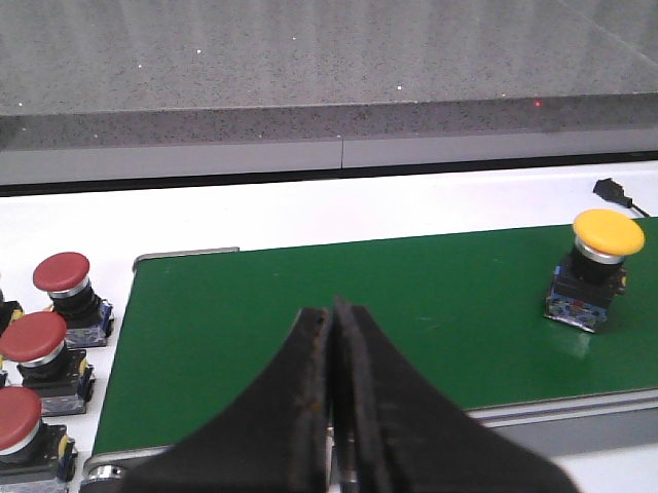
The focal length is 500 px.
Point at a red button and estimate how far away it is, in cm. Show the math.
Position in the image: (63, 271)
Edges: (34, 271), (87, 271)
Span in the image = 87 - 34 = 53 px
Actual span: about 3.7 cm
Distance = focal length * actual span / span in the image = 500 * 3.7 / 53 = 34.9 cm
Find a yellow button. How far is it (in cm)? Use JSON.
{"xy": [604, 230], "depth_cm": 31.1}
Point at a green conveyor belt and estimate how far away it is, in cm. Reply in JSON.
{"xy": [455, 298], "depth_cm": 35.3}
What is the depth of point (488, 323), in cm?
33.7
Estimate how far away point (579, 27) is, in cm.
69.9
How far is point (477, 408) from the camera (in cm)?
29.0
